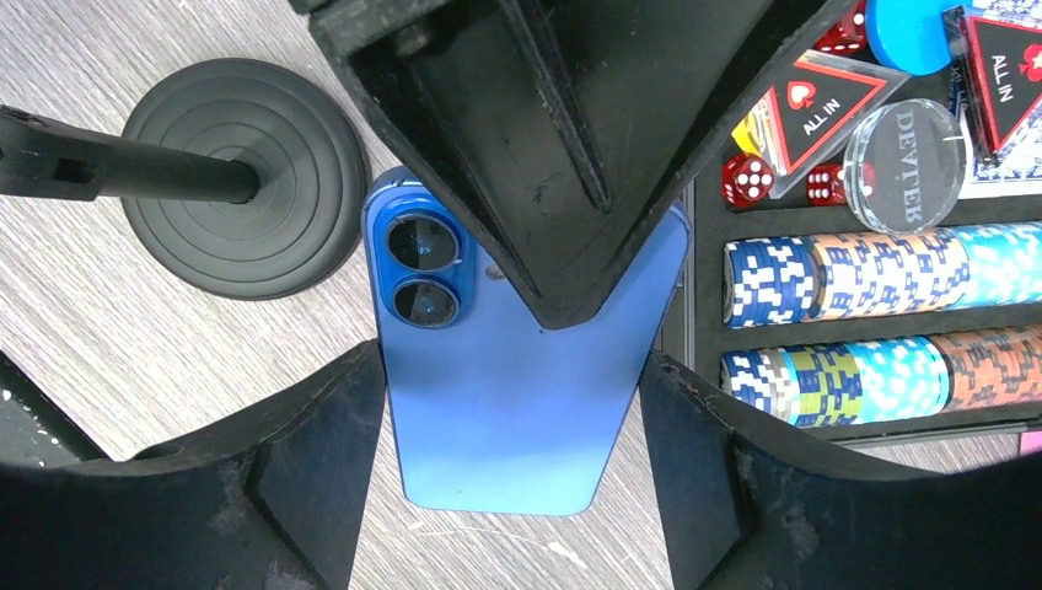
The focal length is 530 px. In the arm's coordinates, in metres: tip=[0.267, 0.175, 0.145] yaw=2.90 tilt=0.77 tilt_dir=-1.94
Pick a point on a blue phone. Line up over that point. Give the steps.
Blue phone: at (508, 390)
Going straight down, the gripper lands at: (512, 356)
Offset right in the image ≈ -0.002 m
Offset up in the image ≈ -0.008 m
Image right, in the arm's axes = (cos(yaw), sin(yaw)) = (cos(2.90), sin(2.90)) = (-0.971, 0.239)
Image up, in the arm's axes = (-sin(yaw), cos(yaw)) = (-0.239, -0.971)
Move = offset right × image right + offset up × image up = -0.002 × (-0.971, 0.239) + (-0.008) × (-0.239, -0.971) = (0.004, 0.007) m
Goal = tip + move = (0.267, 0.175) + (0.004, 0.007) = (0.271, 0.182) m
Distance to move = √(0.004² + 0.007²) = 0.008 m
Lined up before the move (within 0.02 m)? 0.008 < 0.02, so yes
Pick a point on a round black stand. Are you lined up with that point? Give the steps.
Round black stand: at (232, 110)
Going straight down, the gripper lands at: (512, 356)
Offset right in the image ≈ -0.116 m
Offset up in the image ≈ 0.089 m
Image right, in the arm's axes = (cos(yaw), sin(yaw)) = (cos(2.90), sin(2.90)) = (-0.971, 0.239)
Image up, in the arm's axes = (-sin(yaw), cos(yaw)) = (-0.239, -0.971)
Move = offset right × image right + offset up × image up = -0.116 × (-0.971, 0.239) + 0.089 × (-0.239, -0.971) = (0.091, -0.114) m
Goal = tip + move = (0.267, 0.175) + (0.091, -0.114) = (0.358, 0.061) m
Distance to move = √(0.091² + (-0.114)²) = 0.146 m
Lined up (within 0.02 m)? 0.146 ≥ 0.02, so no
